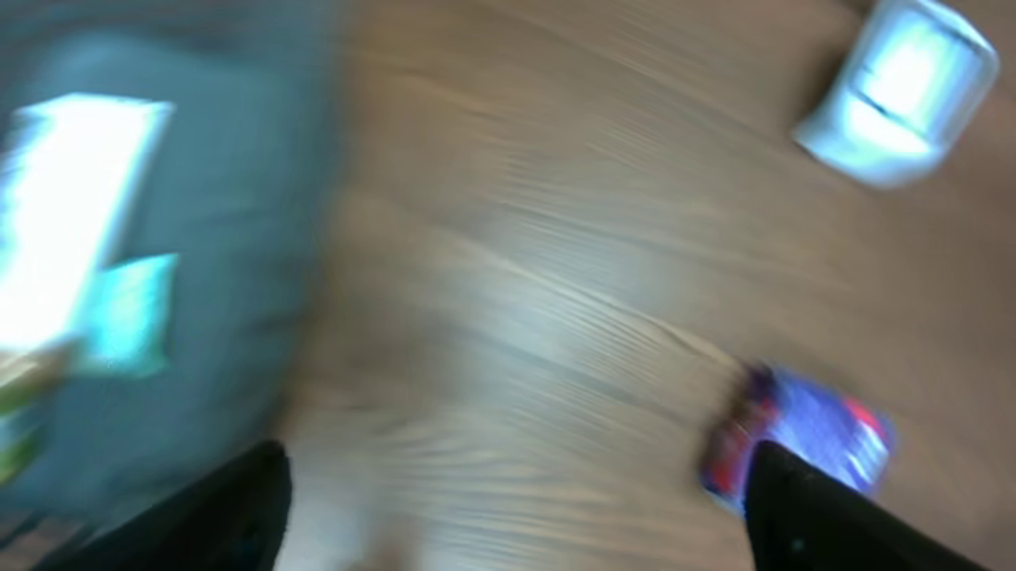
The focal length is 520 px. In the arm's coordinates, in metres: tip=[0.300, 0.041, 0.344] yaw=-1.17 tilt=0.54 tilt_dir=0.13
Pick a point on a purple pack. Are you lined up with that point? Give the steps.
Purple pack: at (791, 413)
Where the gripper would land: (443, 352)
Error right in the image ≈ 0.282 m
Error up in the image ≈ -0.047 m
Image right, in the arm's axes = (cos(yaw), sin(yaw)) = (cos(-1.17), sin(-1.17)) = (0.390, -0.921)
Image up, in the arm's axes = (-sin(yaw), cos(yaw)) = (0.921, 0.390)
Move = error right × image right + error up × image up = 0.282 × (0.390, -0.921) + (-0.047) × (0.921, 0.390) = (0.067, -0.278) m
Target = tip + move = (0.300, 0.041) + (0.067, -0.278) = (0.367, -0.237) m
Length of the move = √(0.067² + (-0.278)²) = 0.286 m
Lined up (within 0.02 m)? 0.286 ≥ 0.02, so no
